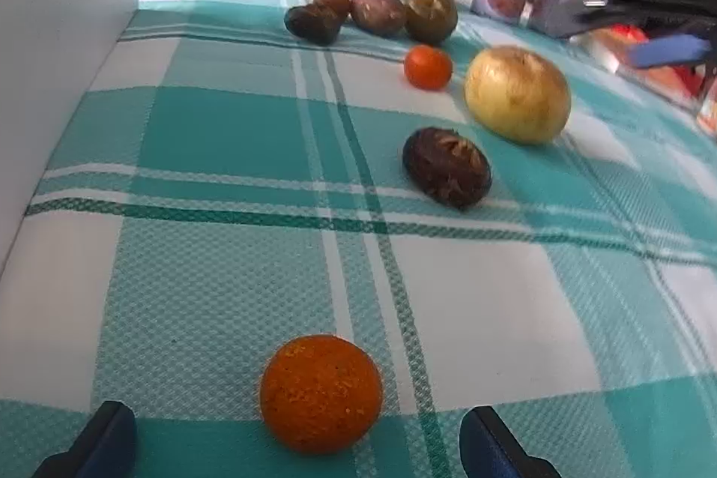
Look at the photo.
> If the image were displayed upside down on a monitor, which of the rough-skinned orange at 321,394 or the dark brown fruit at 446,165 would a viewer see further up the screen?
The rough-skinned orange.
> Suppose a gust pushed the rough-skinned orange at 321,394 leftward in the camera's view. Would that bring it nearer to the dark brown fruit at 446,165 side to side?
No.
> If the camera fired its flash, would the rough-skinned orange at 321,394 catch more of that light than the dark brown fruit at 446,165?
Yes.
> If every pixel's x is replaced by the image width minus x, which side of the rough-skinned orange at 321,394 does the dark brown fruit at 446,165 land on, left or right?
Left.
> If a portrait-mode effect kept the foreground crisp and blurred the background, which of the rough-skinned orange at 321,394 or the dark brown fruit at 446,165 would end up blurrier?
The dark brown fruit.
